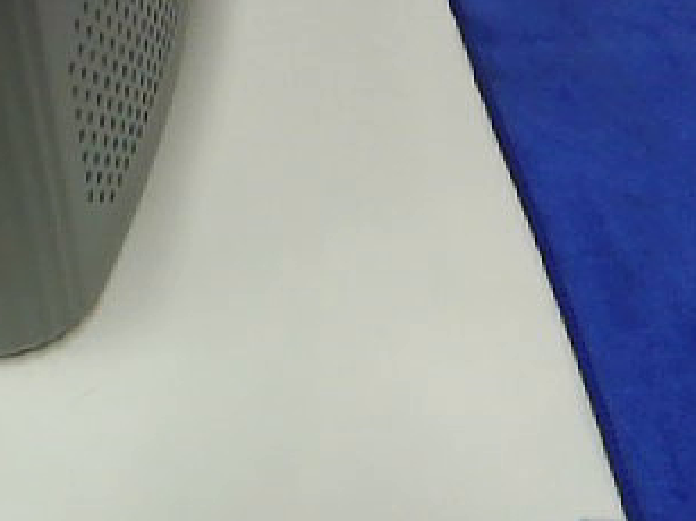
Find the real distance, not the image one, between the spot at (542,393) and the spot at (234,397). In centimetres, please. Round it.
12
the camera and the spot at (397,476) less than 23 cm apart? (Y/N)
N
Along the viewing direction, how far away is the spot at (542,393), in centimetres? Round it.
45
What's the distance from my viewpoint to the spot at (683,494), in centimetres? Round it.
42
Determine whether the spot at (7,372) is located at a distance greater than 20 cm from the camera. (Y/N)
Y
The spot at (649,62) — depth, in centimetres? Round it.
59
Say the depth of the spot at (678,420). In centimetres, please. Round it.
44
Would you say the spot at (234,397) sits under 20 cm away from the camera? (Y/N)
N
